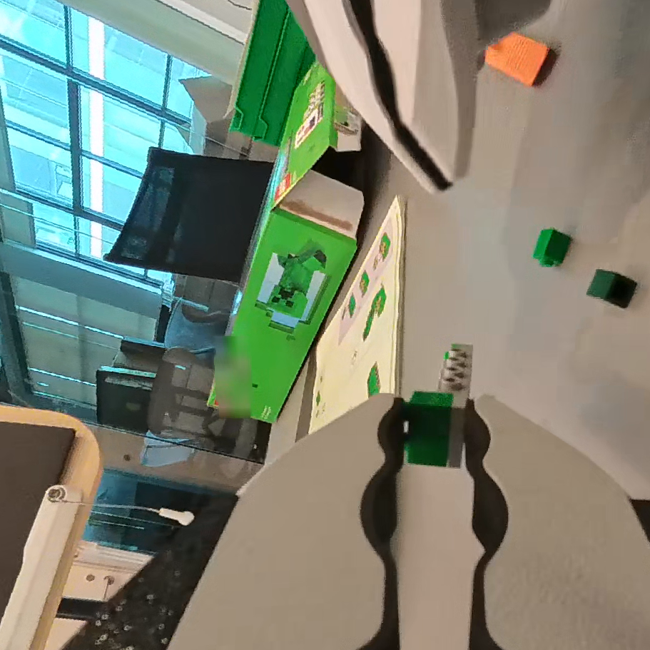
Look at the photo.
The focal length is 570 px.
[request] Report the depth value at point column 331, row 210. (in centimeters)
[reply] roughly 50.8 cm
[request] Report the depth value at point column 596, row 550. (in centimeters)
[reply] roughly 7.4 cm
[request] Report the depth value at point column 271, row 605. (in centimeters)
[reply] roughly 7.2 cm
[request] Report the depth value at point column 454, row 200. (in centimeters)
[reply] roughly 32.1 cm
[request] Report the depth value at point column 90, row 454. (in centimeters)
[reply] roughly 47.7 cm
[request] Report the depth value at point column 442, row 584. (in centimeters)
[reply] roughly 19.6 cm
